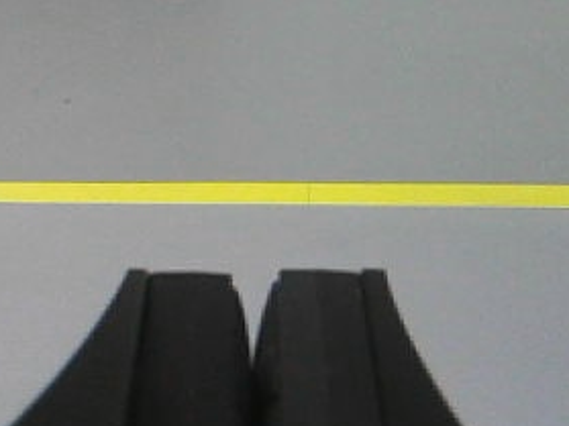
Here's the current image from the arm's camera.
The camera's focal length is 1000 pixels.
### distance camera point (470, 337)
1.32 m

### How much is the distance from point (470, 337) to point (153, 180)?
0.56 m

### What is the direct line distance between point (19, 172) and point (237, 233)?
0.40 m

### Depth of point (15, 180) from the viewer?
1.60 m

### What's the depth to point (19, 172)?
1.62 m

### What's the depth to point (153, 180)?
1.59 m

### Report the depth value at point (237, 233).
1.49 m

